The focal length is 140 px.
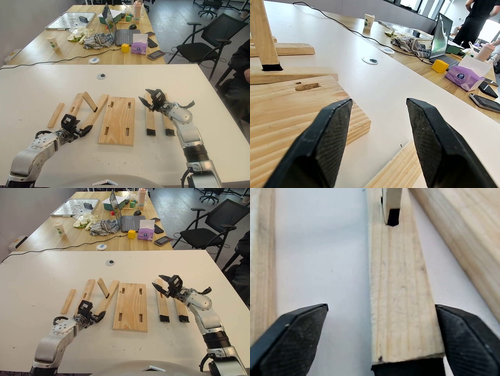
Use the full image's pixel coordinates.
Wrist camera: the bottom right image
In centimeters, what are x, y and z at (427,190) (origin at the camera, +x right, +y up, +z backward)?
(5.1, 8.7, -14.6)

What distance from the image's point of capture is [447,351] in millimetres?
74

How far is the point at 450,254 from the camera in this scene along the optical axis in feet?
0.426

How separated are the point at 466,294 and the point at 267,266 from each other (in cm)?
15.3

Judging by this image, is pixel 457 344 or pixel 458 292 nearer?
pixel 457 344

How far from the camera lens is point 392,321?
0.081 metres

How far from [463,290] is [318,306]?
0.106m

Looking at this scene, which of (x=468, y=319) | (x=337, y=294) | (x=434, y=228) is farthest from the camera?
(x=434, y=228)

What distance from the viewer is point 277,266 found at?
122 mm

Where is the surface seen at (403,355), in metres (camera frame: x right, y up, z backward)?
(0.015, -0.039, -0.072)

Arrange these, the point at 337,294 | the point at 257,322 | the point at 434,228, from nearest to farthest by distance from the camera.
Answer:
1. the point at 257,322
2. the point at 337,294
3. the point at 434,228

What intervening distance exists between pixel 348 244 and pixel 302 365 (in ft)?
0.325

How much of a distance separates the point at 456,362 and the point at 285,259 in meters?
0.140

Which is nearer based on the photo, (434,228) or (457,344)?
(457,344)

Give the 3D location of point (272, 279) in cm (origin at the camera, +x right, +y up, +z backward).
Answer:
(-7.8, 0.2, -11.1)

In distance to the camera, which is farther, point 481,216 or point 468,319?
point 481,216

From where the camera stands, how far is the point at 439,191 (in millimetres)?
132

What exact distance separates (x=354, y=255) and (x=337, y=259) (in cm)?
1.5

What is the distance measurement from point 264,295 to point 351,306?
59 millimetres

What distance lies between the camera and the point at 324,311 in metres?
0.086

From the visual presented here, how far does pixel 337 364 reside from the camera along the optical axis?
8.6cm

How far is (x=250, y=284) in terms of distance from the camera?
0.304 feet

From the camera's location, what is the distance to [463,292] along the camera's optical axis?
110mm
